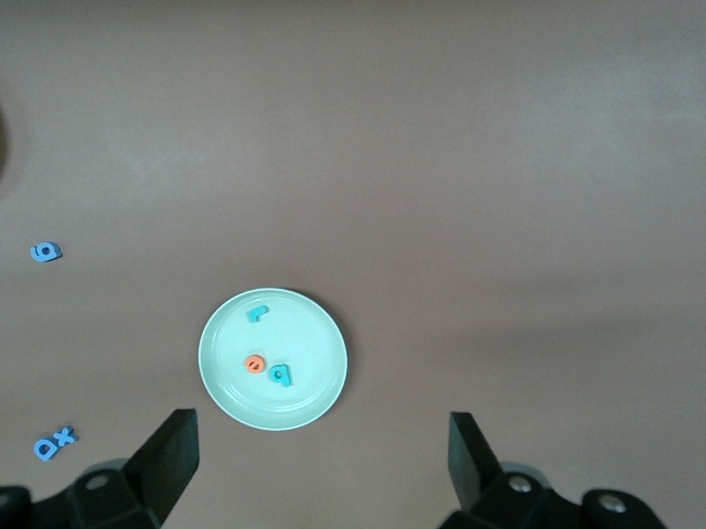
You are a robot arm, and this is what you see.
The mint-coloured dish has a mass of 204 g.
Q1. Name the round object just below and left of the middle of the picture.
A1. A plate

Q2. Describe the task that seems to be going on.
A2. Small letter-shaped pieces seem to be getting gathered onto a round dish.

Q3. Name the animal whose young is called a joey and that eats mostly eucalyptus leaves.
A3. Koala

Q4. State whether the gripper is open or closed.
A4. Open

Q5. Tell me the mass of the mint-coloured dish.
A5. The mint-coloured dish has a mass of 204 g.

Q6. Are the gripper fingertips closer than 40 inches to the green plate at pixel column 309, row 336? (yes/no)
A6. Yes.

